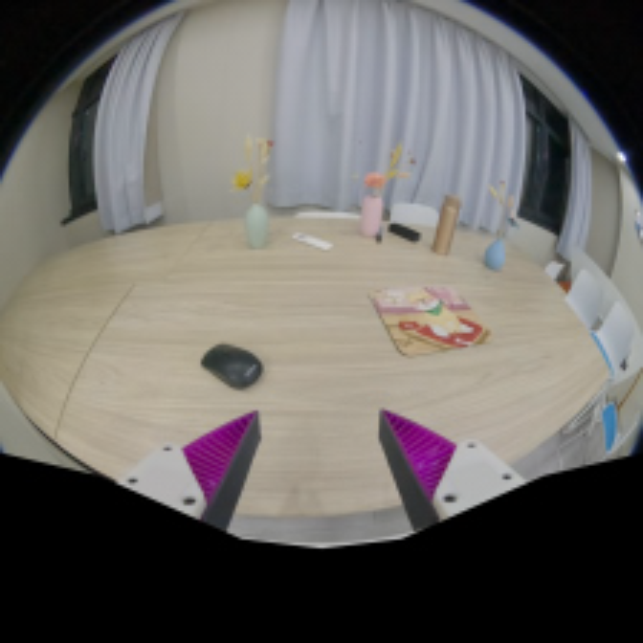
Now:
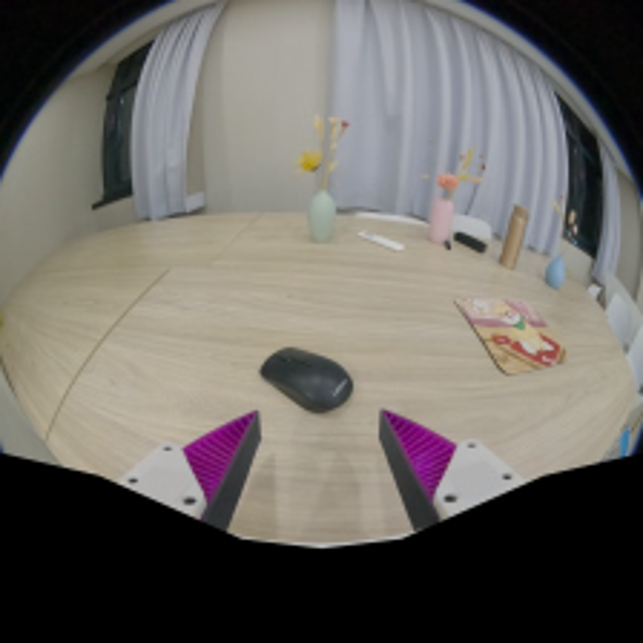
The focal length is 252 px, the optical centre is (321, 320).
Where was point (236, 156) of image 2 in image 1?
[189, 165]
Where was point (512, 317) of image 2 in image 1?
[428, 303]
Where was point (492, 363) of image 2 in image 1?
[393, 346]
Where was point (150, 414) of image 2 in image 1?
[130, 401]
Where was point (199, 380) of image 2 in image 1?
[161, 373]
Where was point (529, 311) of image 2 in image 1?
[452, 296]
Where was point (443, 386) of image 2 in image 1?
[340, 366]
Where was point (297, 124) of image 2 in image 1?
[244, 131]
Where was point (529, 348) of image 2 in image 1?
[440, 331]
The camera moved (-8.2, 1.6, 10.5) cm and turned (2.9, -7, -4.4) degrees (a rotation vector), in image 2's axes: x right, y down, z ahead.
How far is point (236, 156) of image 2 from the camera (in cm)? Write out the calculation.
Same point in image 1: (189, 165)
Lens distortion: too large to triangulate
Depth by eye ≈ 106.3 cm
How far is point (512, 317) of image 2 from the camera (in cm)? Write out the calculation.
Same point in image 1: (428, 303)
Lens distortion: too large to triangulate
Depth by eye ≈ 41.3 cm
